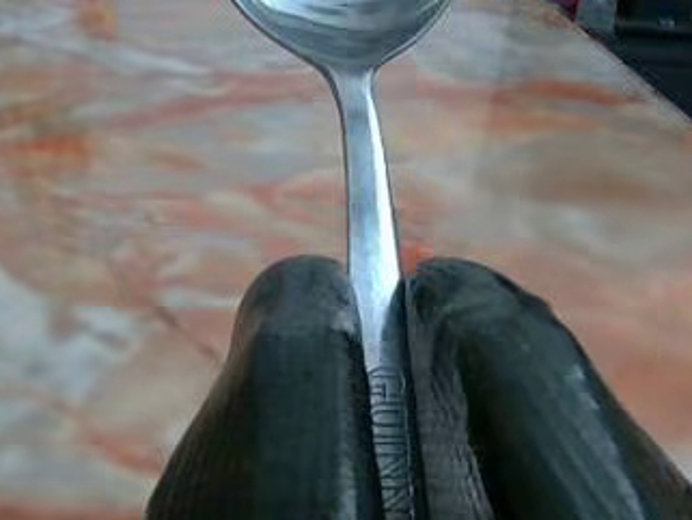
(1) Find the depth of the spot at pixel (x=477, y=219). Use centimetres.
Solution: The range from the camera to the spot at pixel (x=477, y=219) is 36.1 cm.
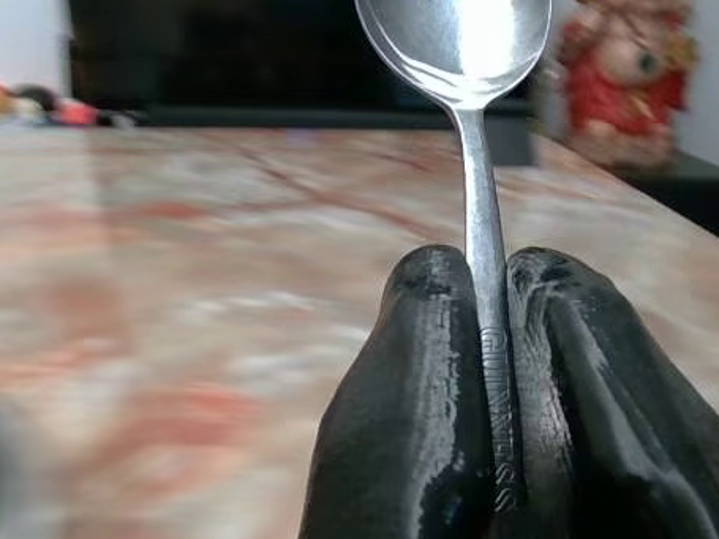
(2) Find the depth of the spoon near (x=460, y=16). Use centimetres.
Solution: The range from the camera to the spoon near (x=460, y=16) is 12.8 cm.
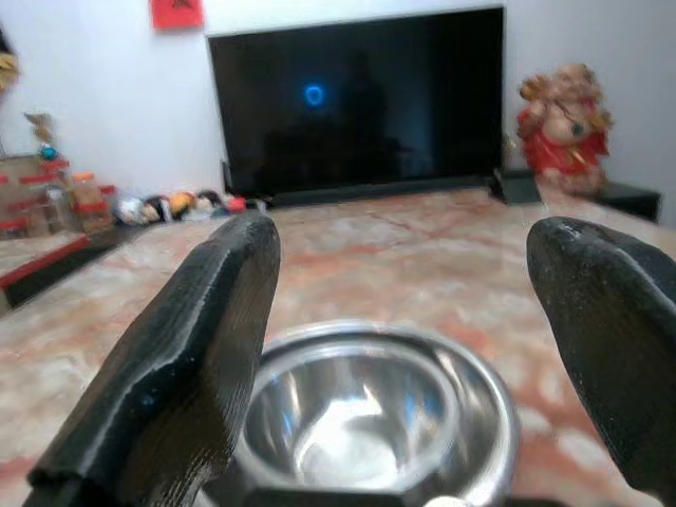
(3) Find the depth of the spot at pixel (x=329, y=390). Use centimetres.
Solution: The range from the camera to the spot at pixel (x=329, y=390) is 27.3 cm.
